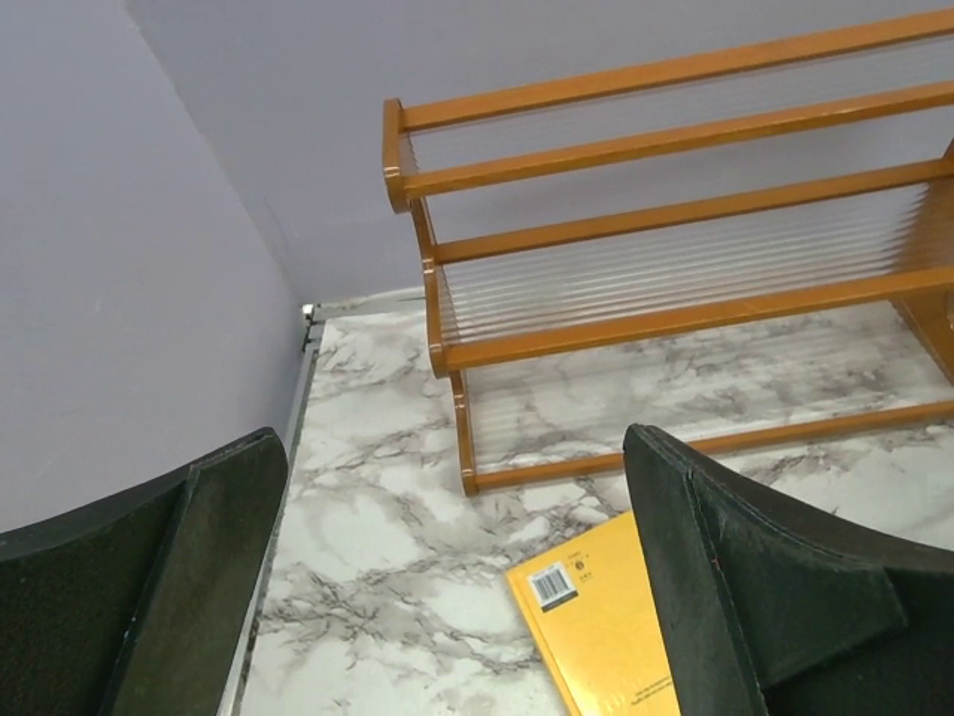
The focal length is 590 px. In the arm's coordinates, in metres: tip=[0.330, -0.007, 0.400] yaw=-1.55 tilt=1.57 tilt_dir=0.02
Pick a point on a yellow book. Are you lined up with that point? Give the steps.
Yellow book: at (585, 597)
Going straight down, the gripper lands at: (538, 709)
Gap right in the image ≈ 0.044 m
Gap up in the image ≈ 0.077 m
Image right, in the arm's axes = (cos(yaw), sin(yaw)) = (cos(-1.55), sin(-1.55)) = (0.021, -1.000)
Image up, in the arm's axes = (-sin(yaw), cos(yaw)) = (1.000, 0.021)
Move = gap right * image right + gap up * image up = 0.044 * (0.021, -1.000) + 0.077 * (1.000, 0.021) = (0.078, -0.042) m
New position = tip + move = (0.330, -0.007) + (0.078, -0.042) = (0.408, -0.049) m
Distance to move = sqrt(0.078^2 + (-0.042)^2) = 0.089 m
Lined up (within 0.02 m)? 0.089 >= 0.02, so no
